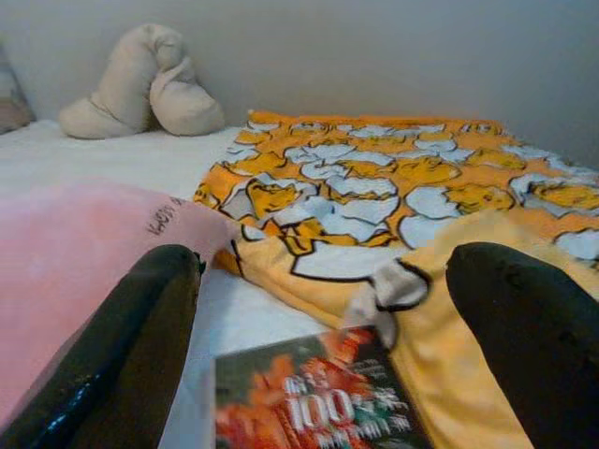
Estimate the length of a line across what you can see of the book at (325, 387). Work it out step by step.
True size ~ 13.6 cm
Opposite edges: (215, 387), (402, 387)
Size in the image = 402 - 215 = 187 px
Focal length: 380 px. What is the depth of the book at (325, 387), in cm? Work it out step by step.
Depth = focal length * true size / size in the image = 380 * 13.6 / 187 = 27.6 cm
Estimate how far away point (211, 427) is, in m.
0.256
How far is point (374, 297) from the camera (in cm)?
31.9
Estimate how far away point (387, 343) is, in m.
0.303
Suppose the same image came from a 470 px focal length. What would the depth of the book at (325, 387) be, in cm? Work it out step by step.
Depth = focal length * true size / size in the image = 470 * 13.6 / 187 = 34.2 cm
